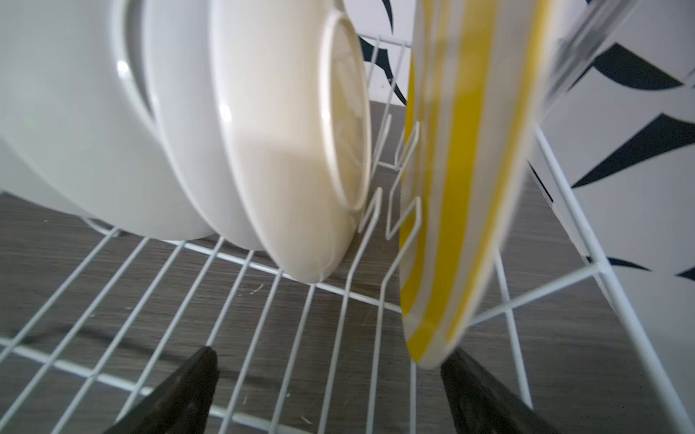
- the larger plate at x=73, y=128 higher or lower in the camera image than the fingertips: Higher.
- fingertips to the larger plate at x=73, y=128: Left: 4.8 inches; up: 2.9 inches; forward: 2.0 inches.
